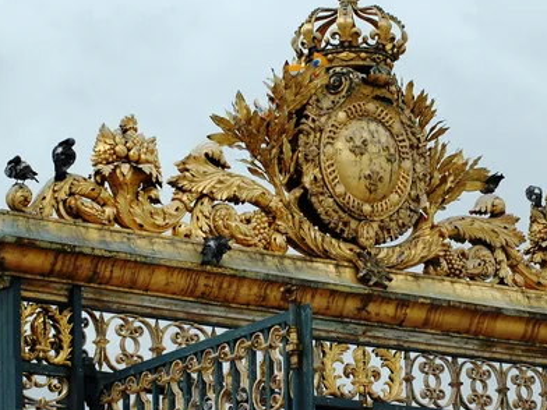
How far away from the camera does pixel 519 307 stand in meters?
17.8

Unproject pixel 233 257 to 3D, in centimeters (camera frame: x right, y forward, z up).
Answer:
(-24, 1648, -31)

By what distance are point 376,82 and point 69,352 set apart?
113 inches

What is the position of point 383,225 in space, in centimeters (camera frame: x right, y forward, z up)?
(69, 1732, -13)

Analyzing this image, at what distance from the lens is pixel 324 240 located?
55.8 ft

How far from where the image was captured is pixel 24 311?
15.7 m

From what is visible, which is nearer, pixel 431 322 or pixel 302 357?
pixel 302 357

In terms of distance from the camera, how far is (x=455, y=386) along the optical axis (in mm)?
17326

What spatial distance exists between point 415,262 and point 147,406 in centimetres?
262

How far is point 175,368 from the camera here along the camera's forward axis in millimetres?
15341

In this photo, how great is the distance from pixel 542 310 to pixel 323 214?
1.82 metres

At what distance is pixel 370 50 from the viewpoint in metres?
17.4

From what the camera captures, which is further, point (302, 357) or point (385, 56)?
point (385, 56)

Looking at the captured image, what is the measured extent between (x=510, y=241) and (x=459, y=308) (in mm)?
786

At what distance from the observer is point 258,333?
14.9m

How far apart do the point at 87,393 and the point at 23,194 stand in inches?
47.4

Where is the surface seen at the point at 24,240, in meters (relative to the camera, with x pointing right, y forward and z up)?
(-1.40, 15.52, -0.20)

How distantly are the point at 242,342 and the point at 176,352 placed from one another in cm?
55

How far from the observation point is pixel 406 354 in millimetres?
17206

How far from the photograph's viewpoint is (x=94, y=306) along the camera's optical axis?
1594cm
